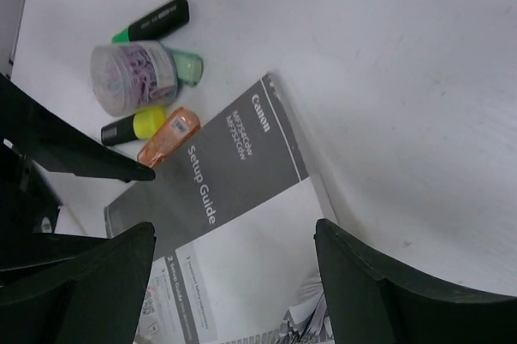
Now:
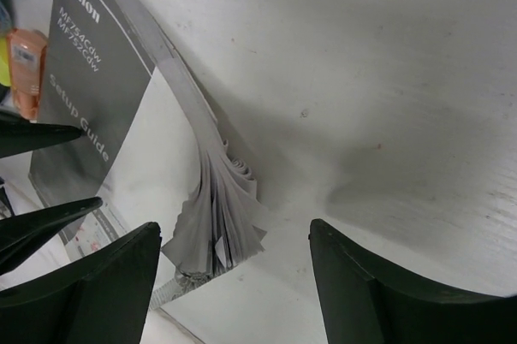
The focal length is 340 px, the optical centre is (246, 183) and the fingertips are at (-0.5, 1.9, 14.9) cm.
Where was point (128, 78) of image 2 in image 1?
[274, 174]
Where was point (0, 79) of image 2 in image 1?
[138, 132]
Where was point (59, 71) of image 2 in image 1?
[203, 146]
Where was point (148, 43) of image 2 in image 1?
[306, 159]
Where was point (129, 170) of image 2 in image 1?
[232, 238]
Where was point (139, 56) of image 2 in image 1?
[295, 165]
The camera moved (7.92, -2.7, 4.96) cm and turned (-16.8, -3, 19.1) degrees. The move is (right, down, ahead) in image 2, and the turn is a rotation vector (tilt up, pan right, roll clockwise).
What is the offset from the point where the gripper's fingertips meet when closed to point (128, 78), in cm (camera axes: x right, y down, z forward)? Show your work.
In image 1: (274, 174)
Lens distortion: small
Corrected for the turn = (274, 174) rotated by (16.8, 3, -19.1) degrees = (272, 59)
Parallax in x = 272 - 128 = 144 px
Pixels from centre = 272 - 246 = 26 px
Depth = (focal length * move right - pixels from centre * move ahead) / parallax = (340 * 7.92 - 26 * 4.96) / 144 = (2692.8 - 128.96) / 144 = 2563.84 / 144 = 17.8 cm
Right of the camera = (x - centre x) * depth / focal length = (128 - 246) * 17.8 / 340 = -6.2 cm
Down from the camera = (y - centre y) * depth / focal length = (78 - 183) * 17.8 / 340 = -5.5 cm
From the fingertips = (right, down, depth) - fingertips = (-6.2, -5.5, 17.8) - (-0.5, 1.9, 14.9) = (-5.7, -7.4, 2.9) cm
Between the fingers? no
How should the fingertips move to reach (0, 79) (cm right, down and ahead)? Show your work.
In image 1: (138, 132)
Lens distortion: small
Corrected for the turn = (138, 132) rotated by (16.8, 3, -19.1) degrees = (121, 65)
Parallax in x = 121 - 0 = 121 px
Pixels from centre = 121 - 246 = -125 px
Depth = (focal length * move right - pixels from centre * move ahead) / parallax = (340 * 7.92 - (-125) * 4.96) / 121 = (2692.8 - (-620)) / 121 = 3312.8 / 121 = 27.4 cm
Right of the camera ≈ -20.2 cm
Down from the camera ≈ -8.6 cm
From the fingertips = (right, down, depth) - fingertips = (-20.2, -8.6, 27.4) - (-0.5, 1.9, 14.9) = (-19.7, -10.5, 12.5) cm
Between the fingers? no
